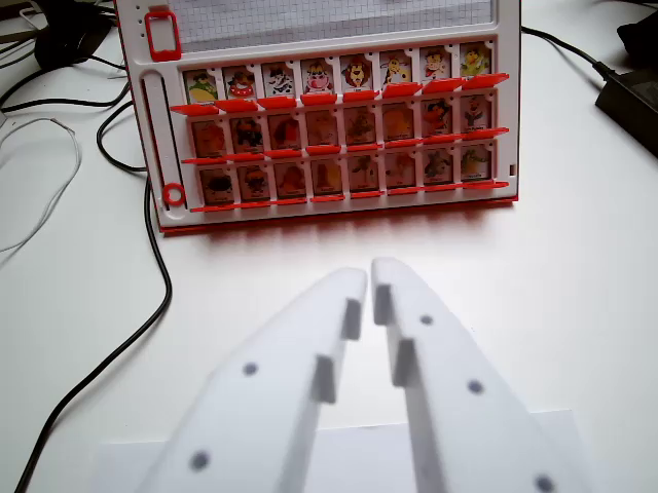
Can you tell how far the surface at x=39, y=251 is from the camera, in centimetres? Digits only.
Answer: 31.0
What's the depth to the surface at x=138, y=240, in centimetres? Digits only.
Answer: 31.0
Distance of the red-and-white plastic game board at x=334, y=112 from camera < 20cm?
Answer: No.
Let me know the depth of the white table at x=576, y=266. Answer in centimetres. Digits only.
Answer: 27.2
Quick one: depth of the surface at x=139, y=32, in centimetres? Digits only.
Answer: 26.7
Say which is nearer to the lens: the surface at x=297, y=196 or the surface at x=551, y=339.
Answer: surface at x=551, y=339
